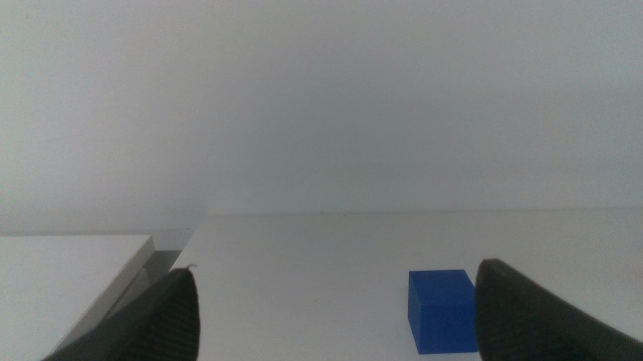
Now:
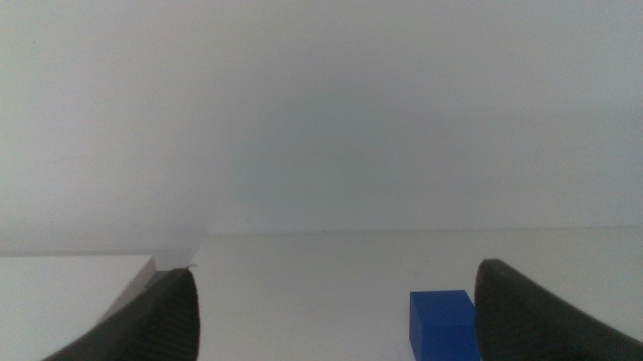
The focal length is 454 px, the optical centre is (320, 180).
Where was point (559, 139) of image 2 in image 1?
[562, 118]
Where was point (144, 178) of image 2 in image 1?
[141, 158]
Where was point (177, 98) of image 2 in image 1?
[173, 76]
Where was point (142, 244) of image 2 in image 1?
[140, 224]
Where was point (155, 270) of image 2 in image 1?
[153, 249]
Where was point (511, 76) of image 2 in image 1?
[515, 53]
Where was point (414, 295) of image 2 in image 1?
[413, 274]
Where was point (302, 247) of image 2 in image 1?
[301, 227]
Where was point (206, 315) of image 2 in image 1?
[204, 294]
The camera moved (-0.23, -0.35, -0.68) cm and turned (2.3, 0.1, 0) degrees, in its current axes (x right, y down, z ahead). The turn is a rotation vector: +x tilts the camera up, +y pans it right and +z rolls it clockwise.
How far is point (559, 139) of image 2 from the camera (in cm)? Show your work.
In image 1: (562, 118)
Lens distortion: small
With the camera's turn undone = (562, 118) rotated by (-2.3, -0.1, 0) degrees = (560, 137)
Disparity in y = 137 − 139 = -2 px, too small to triangulate
Estimated depth ≈ 60.6 cm
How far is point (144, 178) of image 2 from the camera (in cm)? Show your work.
In image 1: (141, 158)
Lens distortion: small
With the camera's turn undone = (141, 158) rotated by (-2.3, -0.1, 0) degrees = (140, 176)
Disparity in x = 140 − 144 = -4 px, too small to triangulate
Estimated depth ≈ 63.5 cm
